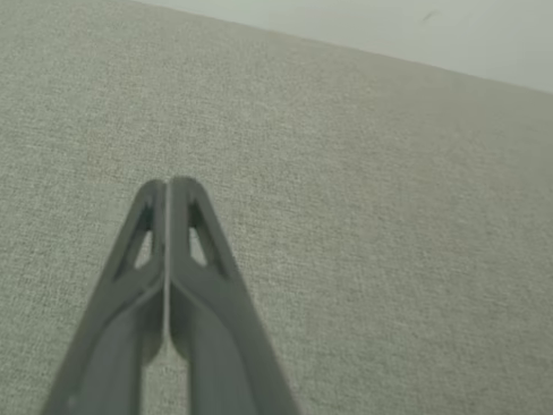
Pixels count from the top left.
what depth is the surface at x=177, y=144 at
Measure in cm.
26.9 cm.
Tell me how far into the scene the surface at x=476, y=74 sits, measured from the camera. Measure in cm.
68.6 cm.
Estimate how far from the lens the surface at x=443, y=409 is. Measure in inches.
8.3 in.
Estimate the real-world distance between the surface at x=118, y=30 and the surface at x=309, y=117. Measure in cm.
14.7 cm.
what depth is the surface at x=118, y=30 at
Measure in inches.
14.1 in.
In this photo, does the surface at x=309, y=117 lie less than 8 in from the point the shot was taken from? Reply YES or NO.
NO.
